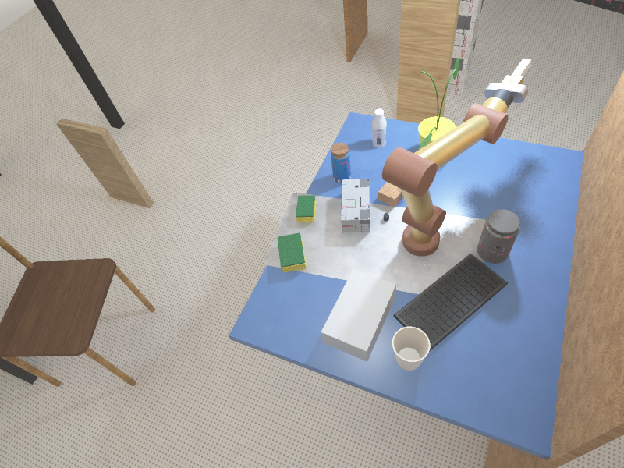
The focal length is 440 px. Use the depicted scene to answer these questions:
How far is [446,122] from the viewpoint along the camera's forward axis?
57.67 inches

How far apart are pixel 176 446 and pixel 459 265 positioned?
1.440 metres

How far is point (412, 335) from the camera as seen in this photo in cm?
109.6

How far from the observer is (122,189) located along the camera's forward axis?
266.6cm

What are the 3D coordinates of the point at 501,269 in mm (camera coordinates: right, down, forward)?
(538, 100, 1243)

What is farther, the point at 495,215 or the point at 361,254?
the point at 361,254

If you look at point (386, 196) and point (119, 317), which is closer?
point (386, 196)

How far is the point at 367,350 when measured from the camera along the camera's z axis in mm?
1085

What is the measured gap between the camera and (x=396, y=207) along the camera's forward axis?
4.657 feet

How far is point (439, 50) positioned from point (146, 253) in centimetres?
199.1

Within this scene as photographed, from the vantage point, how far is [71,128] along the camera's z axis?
7.589 ft

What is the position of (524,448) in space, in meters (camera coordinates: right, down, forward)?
(0.475, 0.480, 0.981)

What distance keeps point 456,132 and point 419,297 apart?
1.464ft

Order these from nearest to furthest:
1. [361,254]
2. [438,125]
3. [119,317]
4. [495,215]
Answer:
[495,215] → [361,254] → [438,125] → [119,317]

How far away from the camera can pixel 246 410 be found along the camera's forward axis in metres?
1.934

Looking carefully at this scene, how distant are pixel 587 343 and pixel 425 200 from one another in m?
0.458

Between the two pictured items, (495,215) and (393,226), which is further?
(393,226)

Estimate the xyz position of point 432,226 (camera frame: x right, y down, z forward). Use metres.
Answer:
(0.323, -0.020, 1.177)

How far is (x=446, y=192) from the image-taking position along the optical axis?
4.696 feet

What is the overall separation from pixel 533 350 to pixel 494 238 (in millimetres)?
297

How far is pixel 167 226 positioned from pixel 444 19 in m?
1.905

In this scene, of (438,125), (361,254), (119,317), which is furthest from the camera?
(119,317)

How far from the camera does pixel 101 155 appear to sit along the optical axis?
7.950 ft
